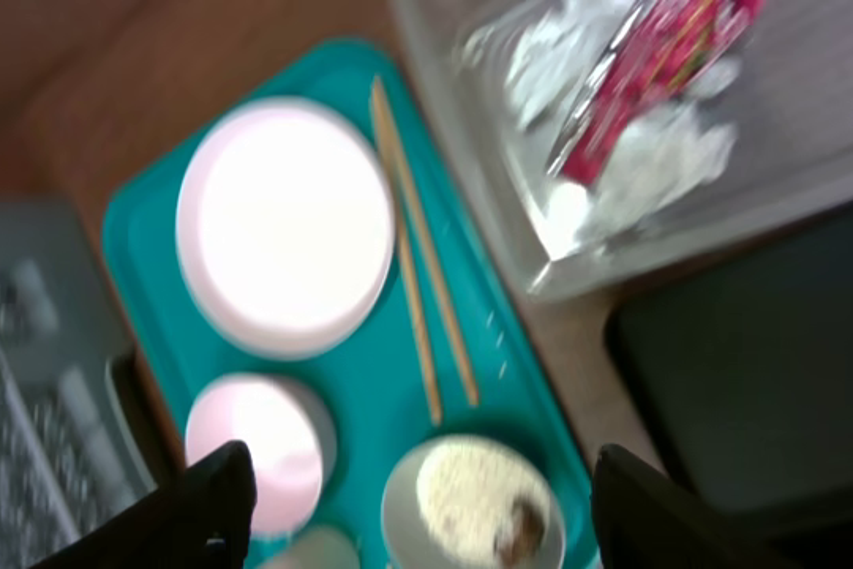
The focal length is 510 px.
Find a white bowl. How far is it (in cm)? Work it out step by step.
Position in the image: (286, 204)
Opposite edges: (285, 98), (285, 357)
Size in the image = 357 − 98 = 259 px
True size ≈ 19.1 cm
Distance = focal length × true size / size in the image = 510 × 19.1 / 259 = 37.6 cm
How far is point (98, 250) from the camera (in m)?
0.464
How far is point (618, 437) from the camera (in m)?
0.337
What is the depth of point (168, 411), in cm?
45.8
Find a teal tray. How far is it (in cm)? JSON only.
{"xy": [364, 376], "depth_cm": 38.8}
